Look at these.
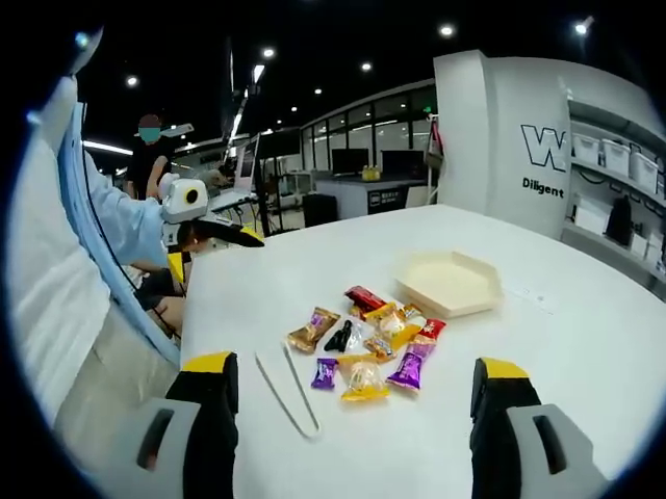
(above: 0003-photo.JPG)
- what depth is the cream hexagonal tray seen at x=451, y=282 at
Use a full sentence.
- From where the picture was taken, the cream hexagonal tray seen at x=451, y=282 is about 40cm away.
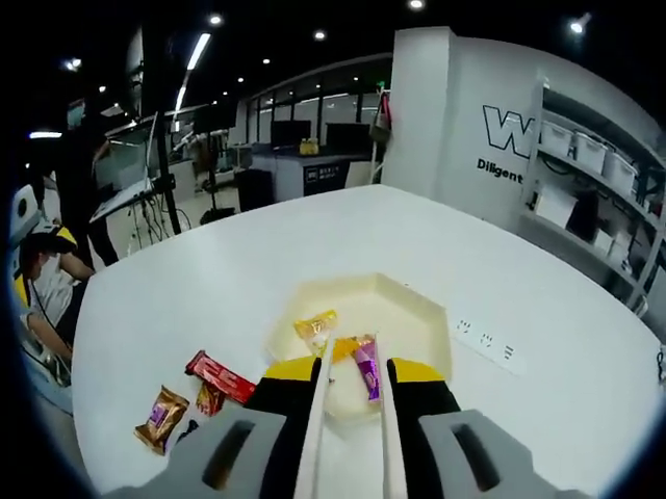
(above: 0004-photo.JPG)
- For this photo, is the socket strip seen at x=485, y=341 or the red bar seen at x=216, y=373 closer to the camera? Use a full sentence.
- Measured from the camera, the closer of the socket strip seen at x=485, y=341 and the red bar seen at x=216, y=373 is the red bar.
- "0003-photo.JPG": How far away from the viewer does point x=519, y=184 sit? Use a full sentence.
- As far as I can tell, point x=519, y=184 is 181cm from the camera.
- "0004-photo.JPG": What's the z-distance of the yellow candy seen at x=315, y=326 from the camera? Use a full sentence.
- From where the picture was taken, the yellow candy seen at x=315, y=326 is about 25cm away.
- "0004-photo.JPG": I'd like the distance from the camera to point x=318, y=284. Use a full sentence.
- Relative to the camera, point x=318, y=284 sits at a depth of 31cm.
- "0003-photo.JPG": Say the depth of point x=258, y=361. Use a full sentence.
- As far as I can tell, point x=258, y=361 is 26cm from the camera.
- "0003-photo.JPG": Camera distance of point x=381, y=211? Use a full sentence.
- From where the picture was taken, point x=381, y=211 is about 243cm away.
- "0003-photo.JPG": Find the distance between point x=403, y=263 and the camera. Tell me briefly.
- Point x=403, y=263 sits 50cm from the camera.
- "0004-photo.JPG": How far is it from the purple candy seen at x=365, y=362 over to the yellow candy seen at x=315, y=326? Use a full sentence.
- The segment joining the purple candy seen at x=365, y=362 and the yellow candy seen at x=315, y=326 has a length of 7cm.
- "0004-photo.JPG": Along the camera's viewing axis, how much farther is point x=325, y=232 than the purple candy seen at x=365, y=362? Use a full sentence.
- The camera's distance to point x=325, y=232 is greater than its distance to the purple candy seen at x=365, y=362 by 30cm.
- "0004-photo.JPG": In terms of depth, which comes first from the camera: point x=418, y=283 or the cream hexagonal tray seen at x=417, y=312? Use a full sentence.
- From the camera's viewpoint, the closer of point x=418, y=283 and the cream hexagonal tray seen at x=417, y=312 is the cream hexagonal tray seen at x=417, y=312.
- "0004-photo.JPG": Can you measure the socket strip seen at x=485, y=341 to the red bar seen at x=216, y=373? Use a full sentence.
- The distance of the socket strip seen at x=485, y=341 from the red bar seen at x=216, y=373 is about 34cm.
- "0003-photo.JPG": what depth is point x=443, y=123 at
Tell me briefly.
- In camera coordinates, point x=443, y=123 has a depth of 216cm.
